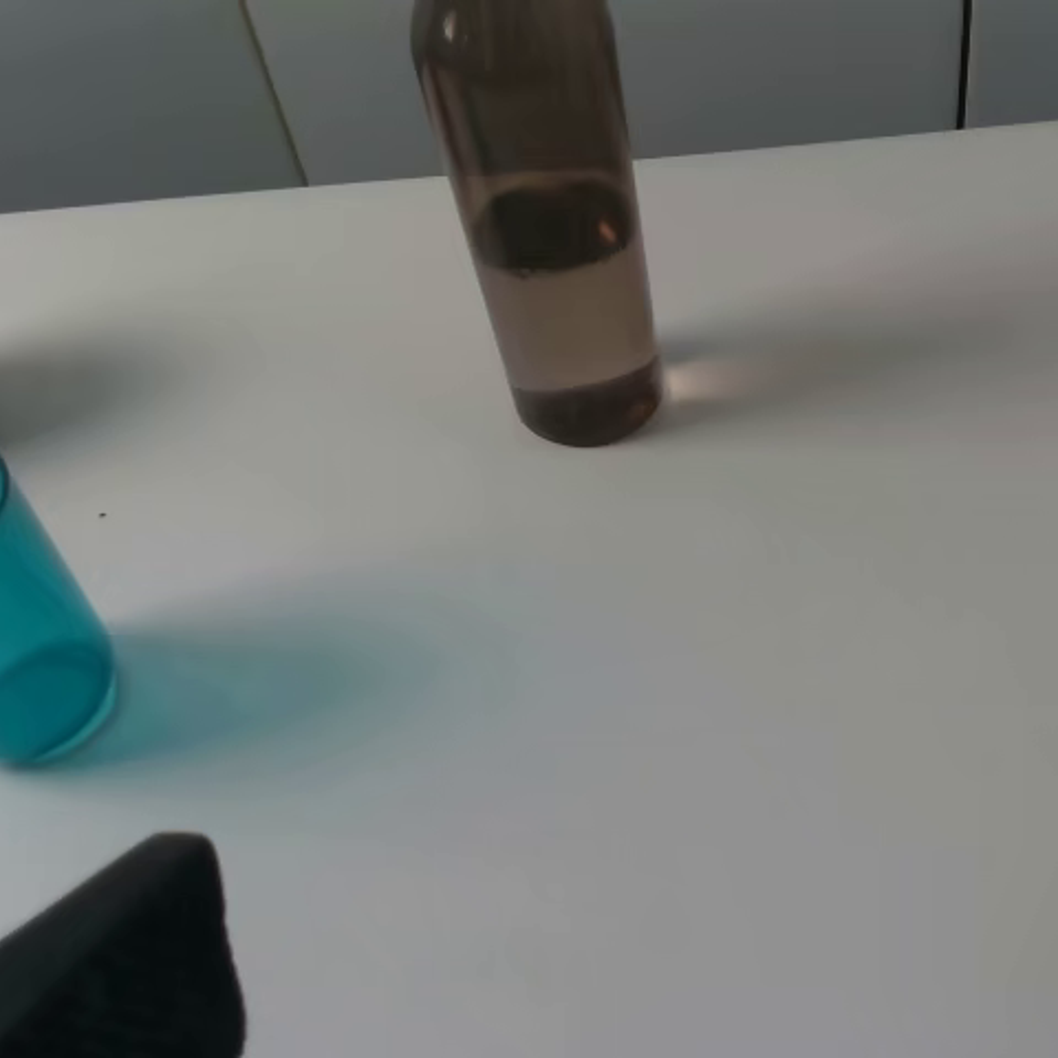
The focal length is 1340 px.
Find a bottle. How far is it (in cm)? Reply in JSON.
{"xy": [516, 76], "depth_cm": 41.0}
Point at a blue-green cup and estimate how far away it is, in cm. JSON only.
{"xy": [27, 611], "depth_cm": 38.9}
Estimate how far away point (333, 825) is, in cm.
42.8
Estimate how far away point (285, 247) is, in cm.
64.6
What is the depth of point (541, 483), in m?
0.523
